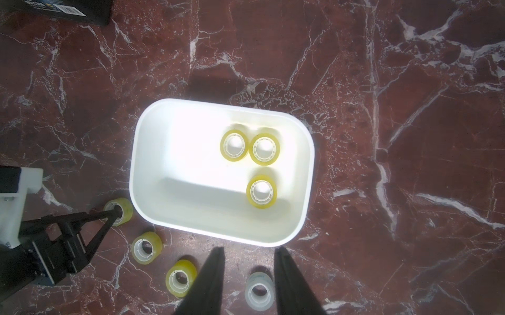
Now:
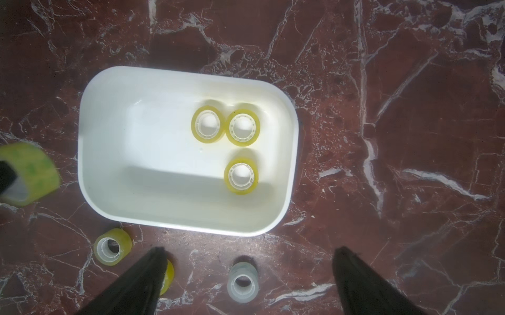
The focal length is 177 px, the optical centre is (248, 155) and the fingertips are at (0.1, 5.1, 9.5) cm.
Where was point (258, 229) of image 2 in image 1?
[276, 241]
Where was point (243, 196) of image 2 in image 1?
[262, 210]
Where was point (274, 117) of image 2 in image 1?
[293, 141]
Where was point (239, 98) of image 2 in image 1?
[262, 124]
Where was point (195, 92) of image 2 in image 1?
[225, 118]
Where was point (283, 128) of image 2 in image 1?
[300, 152]
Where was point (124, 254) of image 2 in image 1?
[155, 255]
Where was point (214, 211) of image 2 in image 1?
[236, 222]
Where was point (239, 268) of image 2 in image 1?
[256, 277]
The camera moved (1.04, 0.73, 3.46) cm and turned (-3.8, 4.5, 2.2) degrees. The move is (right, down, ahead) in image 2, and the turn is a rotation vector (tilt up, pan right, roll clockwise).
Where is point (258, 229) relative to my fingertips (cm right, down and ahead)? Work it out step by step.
Match in image 1: (276, 241)
Lens distortion: small
Without the rotation = (276, 241) rotated by (3.8, -4.5, -2.2) degrees = (264, 225)
Disparity in x = 264 − 258 = 6 px, too small to triangulate
Estimated depth ≈ 20.4 cm
Right of the camera ≈ 1.2 cm
Down from the camera ≈ 8.0 cm
From the fingertips = (right, down, depth) − fingertips = (1.2, 8.0, 20.4) − (0.1, 5.1, 9.5) = (1.1, 2.9, 10.9) cm
Between the fingers? no
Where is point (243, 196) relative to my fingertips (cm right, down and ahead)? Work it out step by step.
Match in image 1: (262, 210)
Lens distortion: small
Without the rotation = (262, 210) rotated by (3.8, -4.5, -2.2) degrees = (250, 197)
Disparity in x = 250 − 243 = 7 px, too small to triangulate
Estimated depth ≈ 26.1 cm
Right of the camera ≈ -0.7 cm
Down from the camera ≈ 5.7 cm
From the fingertips = (right, down, depth) − fingertips = (-0.7, 5.7, 26.1) − (0.1, 5.1, 9.5) = (-0.8, 0.6, 16.6) cm
Between the fingers? no
